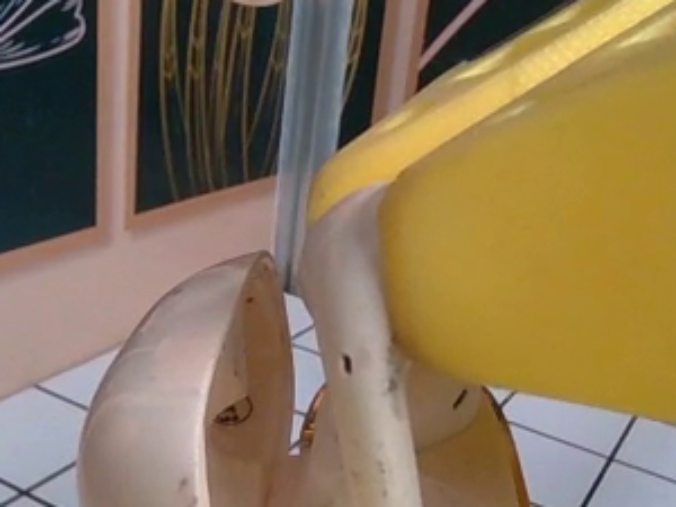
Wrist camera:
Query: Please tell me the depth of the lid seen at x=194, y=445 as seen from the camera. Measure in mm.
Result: 73 mm
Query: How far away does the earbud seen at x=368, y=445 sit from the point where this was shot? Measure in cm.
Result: 6.9 cm
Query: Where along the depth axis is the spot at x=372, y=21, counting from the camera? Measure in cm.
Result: 86.6 cm
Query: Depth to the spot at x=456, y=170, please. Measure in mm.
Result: 63 mm
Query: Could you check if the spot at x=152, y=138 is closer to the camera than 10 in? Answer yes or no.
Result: no
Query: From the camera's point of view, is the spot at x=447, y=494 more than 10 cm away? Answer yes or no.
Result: no
